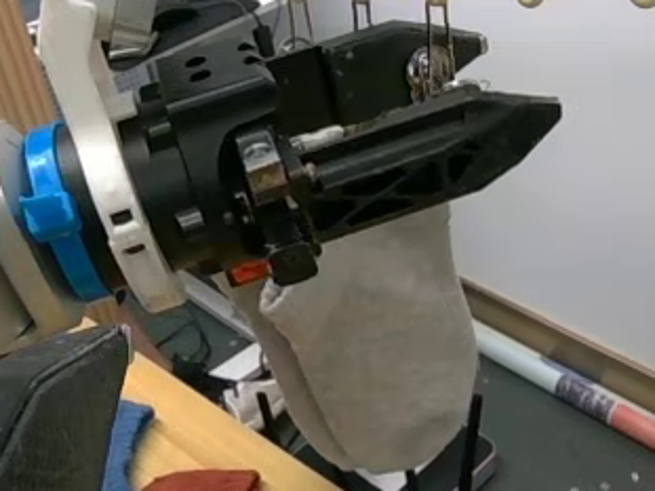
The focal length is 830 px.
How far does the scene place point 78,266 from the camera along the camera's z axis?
0.23 meters

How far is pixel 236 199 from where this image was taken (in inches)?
8.77

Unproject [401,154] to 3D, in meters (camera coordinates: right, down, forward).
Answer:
(0.020, -0.024, 0.224)

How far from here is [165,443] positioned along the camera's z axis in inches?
18.42

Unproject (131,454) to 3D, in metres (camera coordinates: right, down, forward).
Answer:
(-0.108, 0.116, 0.458)

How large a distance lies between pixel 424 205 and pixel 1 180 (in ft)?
0.37

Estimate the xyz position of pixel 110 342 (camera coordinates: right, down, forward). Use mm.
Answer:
(-26, 12, 100)

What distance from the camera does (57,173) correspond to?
0.720 ft

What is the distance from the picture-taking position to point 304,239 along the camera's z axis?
22.8 cm

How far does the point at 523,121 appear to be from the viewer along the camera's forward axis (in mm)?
233

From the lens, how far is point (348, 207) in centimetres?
22.9

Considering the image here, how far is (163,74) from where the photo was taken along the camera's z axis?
233 mm

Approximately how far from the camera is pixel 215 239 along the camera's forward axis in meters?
0.23
